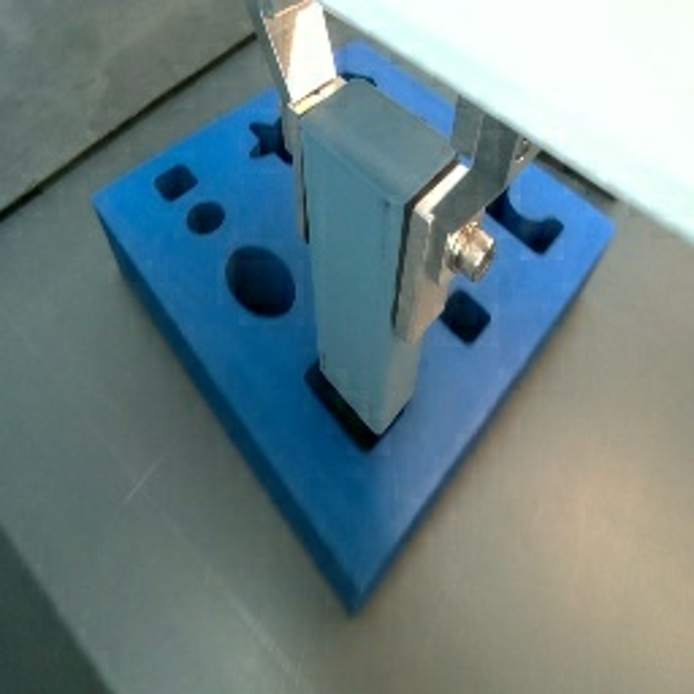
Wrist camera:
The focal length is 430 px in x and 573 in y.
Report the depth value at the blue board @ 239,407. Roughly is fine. 192 millimeters.
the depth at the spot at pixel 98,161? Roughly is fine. 344 millimeters.
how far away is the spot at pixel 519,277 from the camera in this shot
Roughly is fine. 235 millimeters.
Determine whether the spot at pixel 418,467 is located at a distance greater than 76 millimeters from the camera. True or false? True.
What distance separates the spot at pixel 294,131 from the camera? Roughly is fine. 133 millimeters.
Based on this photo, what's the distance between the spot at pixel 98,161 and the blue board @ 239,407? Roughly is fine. 254 millimeters.
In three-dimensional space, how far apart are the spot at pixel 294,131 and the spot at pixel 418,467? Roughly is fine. 113 millimeters.
